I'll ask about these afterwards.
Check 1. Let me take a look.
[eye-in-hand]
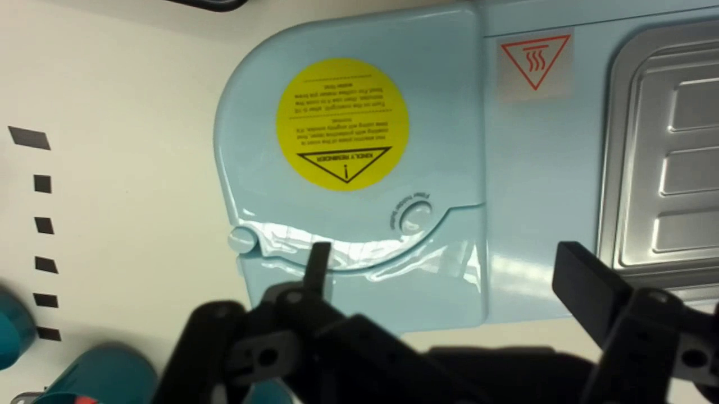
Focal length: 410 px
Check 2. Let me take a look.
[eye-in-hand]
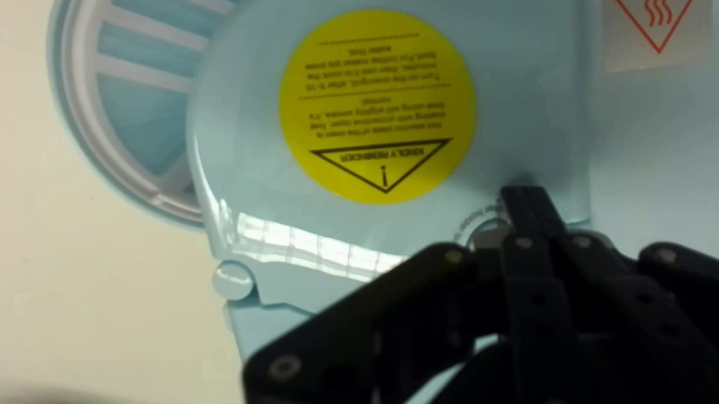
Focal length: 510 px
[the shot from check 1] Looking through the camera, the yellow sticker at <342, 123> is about twenty centimetres away.
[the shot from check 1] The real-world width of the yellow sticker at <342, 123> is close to six centimetres.
